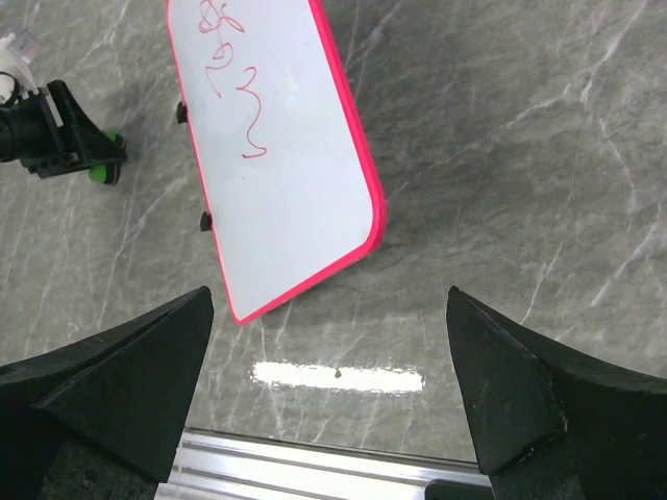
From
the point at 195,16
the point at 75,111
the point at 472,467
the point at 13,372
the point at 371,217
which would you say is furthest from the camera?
the point at 75,111

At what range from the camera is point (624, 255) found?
33.3 cm

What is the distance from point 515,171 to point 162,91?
469mm

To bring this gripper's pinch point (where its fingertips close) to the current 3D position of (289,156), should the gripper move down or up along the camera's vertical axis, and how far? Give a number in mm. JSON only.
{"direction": "up", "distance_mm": 81}

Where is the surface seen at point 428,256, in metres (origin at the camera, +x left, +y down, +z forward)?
(-0.084, 0.009, 0.396)

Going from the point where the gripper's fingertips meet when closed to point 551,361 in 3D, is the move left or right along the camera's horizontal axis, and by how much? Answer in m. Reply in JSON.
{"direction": "right", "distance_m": 0.047}

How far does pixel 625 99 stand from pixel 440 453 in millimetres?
352

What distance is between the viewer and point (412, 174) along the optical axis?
0.41 metres

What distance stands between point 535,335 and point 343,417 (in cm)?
35.7

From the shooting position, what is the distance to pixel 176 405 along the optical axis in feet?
0.39

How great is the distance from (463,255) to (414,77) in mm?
189

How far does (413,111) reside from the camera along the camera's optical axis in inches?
16.29

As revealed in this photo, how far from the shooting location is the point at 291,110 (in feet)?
0.89

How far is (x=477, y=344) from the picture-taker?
113 mm

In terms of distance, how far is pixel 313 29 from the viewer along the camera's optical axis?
0.23 meters

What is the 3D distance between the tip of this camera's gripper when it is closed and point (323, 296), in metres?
0.29

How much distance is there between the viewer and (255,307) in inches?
14.89

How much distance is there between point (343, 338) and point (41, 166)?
16.58 inches

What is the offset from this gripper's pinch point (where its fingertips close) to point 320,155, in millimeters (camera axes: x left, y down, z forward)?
(8, -74, 98)

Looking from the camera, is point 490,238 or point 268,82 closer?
point 268,82

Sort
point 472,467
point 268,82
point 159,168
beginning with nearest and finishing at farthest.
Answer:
point 268,82, point 472,467, point 159,168

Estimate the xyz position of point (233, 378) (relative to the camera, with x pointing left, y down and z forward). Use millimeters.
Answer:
(125, 152, 474)

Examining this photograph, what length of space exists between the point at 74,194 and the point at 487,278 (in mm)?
600

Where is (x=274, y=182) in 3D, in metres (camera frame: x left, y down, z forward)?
(0.051, -0.049, 0.309)

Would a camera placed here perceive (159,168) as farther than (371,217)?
Yes

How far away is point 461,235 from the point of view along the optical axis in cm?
38.6

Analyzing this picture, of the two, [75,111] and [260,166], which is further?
[75,111]
